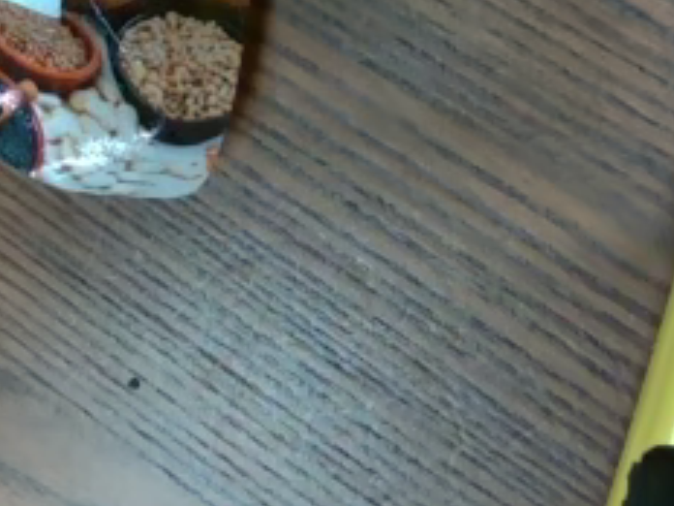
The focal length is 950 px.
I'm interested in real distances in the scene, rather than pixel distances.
Between point [341, 364] and point [50, 210], what's the distance?
Answer: 54 mm
How far off is point [50, 210] from whoever took this picture?
Answer: 153 mm
What distance separates point [50, 39] from the camera?
Answer: 118 mm
So how far is point [434, 411] from point [306, 350]?
Answer: 21 mm
Please report the distance between the lens and point [373, 50].
Answer: 132 mm
